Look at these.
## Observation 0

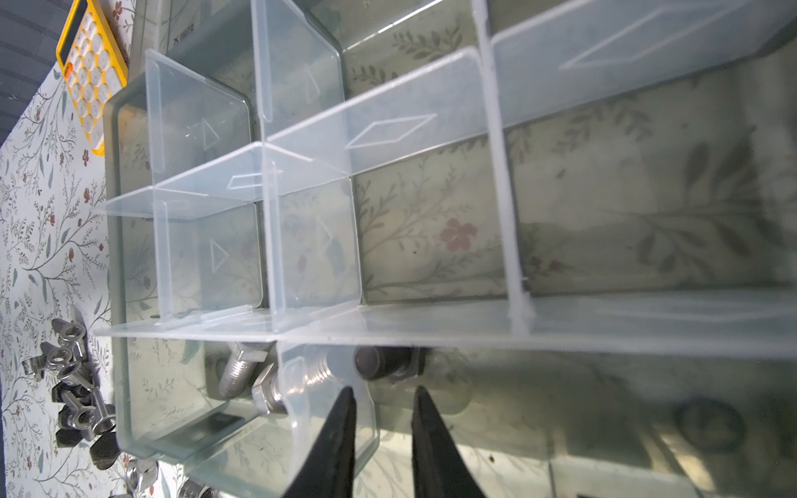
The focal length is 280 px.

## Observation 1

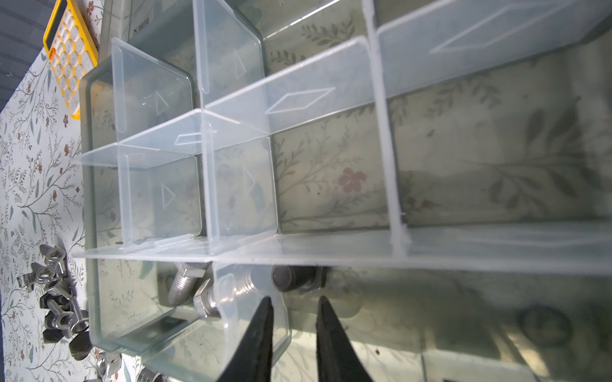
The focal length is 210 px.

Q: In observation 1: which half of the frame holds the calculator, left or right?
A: Left
